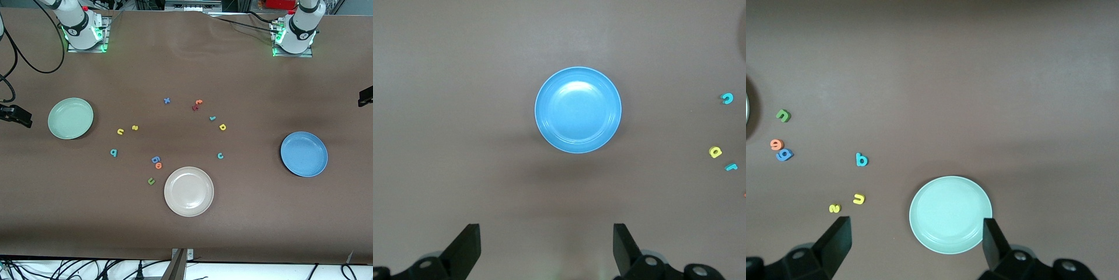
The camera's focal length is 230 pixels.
How much distance separates the camera from the green plate located at column 951, row 214, in mm? Reply in plain English.
Answer:
Close to 560 millimeters.
Could you check which is nearer to the camera, the spot at column 774, row 268 or the spot at column 958, row 194? Reply in plain English.
Answer:
The spot at column 774, row 268 is nearer.
need distance the spot at column 958, row 194 to the green plate located at column 951, row 214
Give it in mm. Reply in plain English.
Answer:
About 54 millimeters.
Estimate depth: the spot at column 944, row 155. Give it in mm. Reply in plain English.
Answer:
The depth is 543 millimeters.
